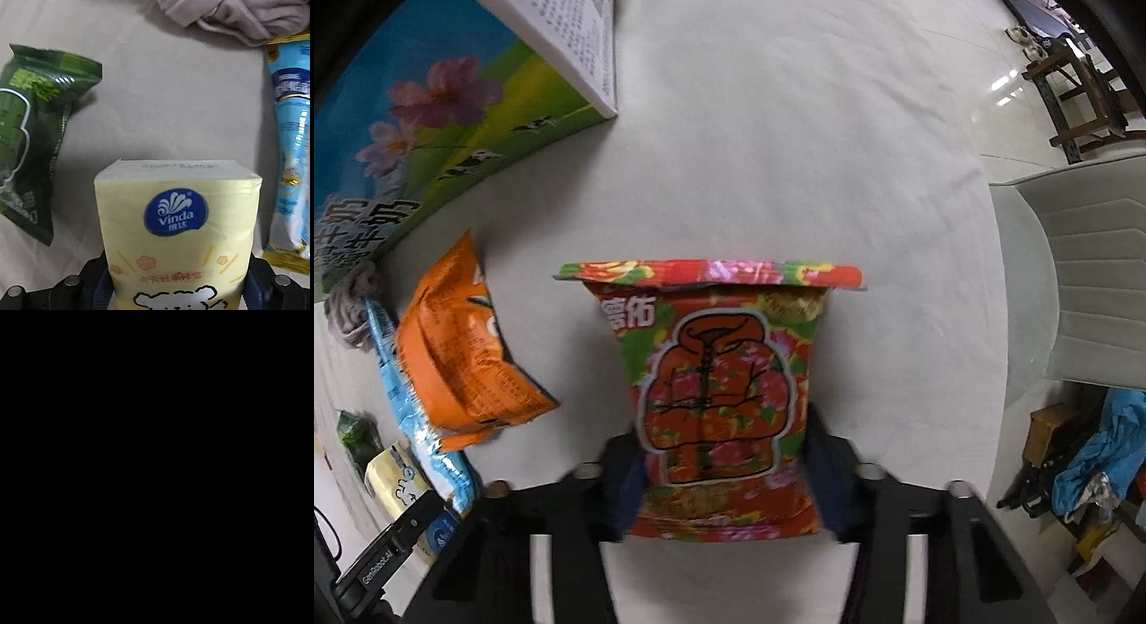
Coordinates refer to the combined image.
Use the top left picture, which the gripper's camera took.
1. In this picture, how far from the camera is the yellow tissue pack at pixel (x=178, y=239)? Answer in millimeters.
69mm.
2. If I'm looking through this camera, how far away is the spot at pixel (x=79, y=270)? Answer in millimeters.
118mm.
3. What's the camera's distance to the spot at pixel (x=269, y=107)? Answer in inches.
4.2in.
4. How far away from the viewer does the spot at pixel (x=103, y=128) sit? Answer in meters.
0.115m.
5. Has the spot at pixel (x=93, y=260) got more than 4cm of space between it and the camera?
Yes.
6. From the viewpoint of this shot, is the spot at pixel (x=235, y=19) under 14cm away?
Yes.
